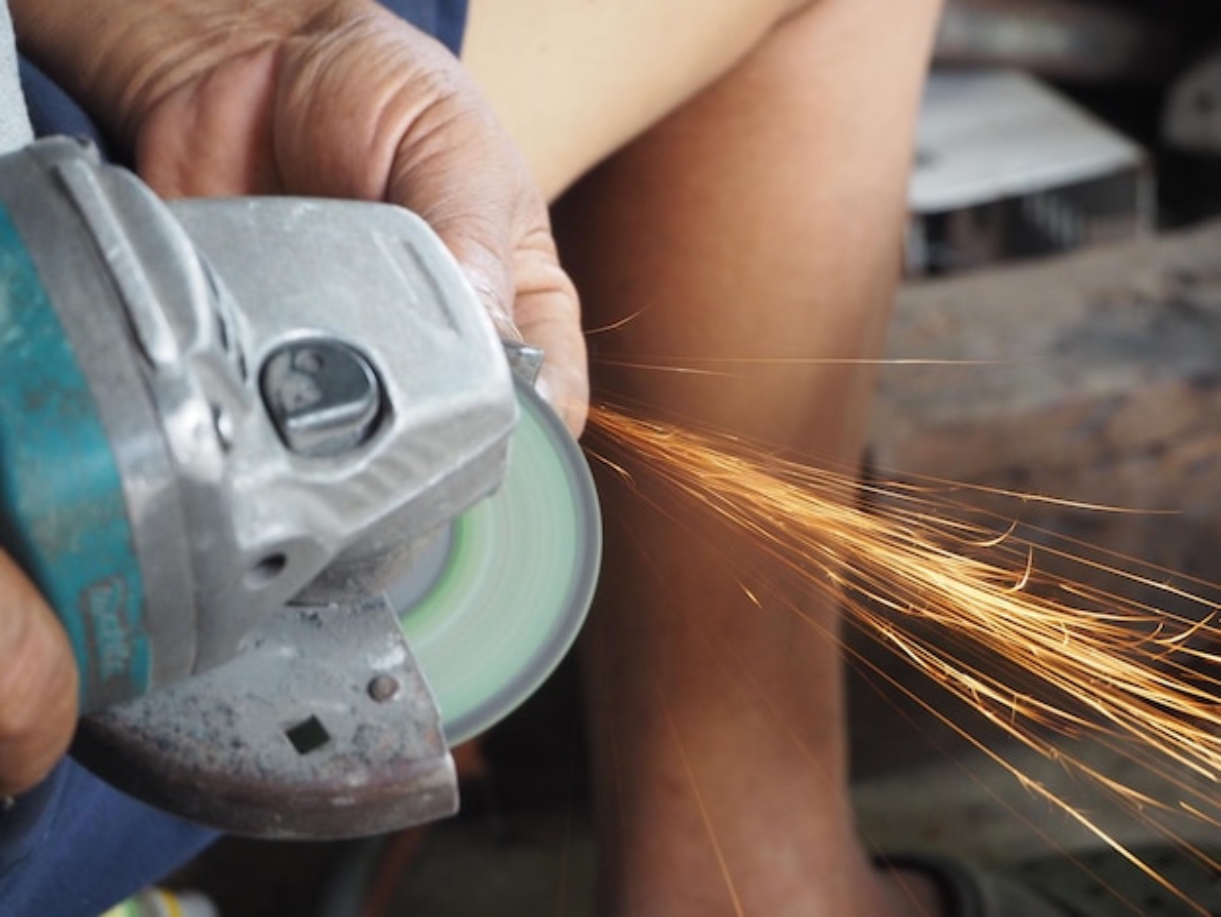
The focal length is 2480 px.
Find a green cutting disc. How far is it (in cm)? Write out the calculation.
Position in the image: (508, 578)
Edge pixels: (449, 738), (562, 426)
Apparent size = sqrt((562 - 449)**2 + (738 - 426)**2) = 332 px
Actual size ~ 8.3 cm
Depth = focal length * actual size / apparent size = 2480 * 8.3 / 332 = 62.0 cm
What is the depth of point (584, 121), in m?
0.764
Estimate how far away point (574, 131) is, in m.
0.764
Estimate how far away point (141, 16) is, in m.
0.714
